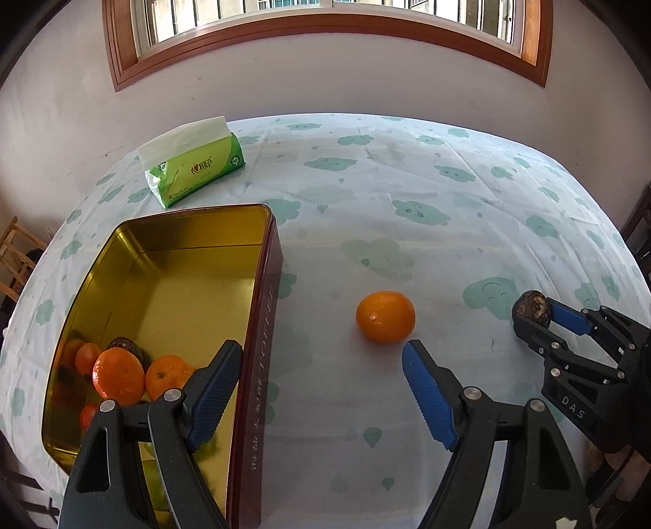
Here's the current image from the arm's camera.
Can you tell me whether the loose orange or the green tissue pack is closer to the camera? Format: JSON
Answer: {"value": "loose orange"}
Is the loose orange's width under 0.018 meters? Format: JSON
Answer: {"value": false}
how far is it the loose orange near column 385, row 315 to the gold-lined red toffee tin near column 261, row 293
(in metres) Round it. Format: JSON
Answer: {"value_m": 0.08}
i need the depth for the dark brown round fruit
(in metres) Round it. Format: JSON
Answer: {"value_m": 0.15}
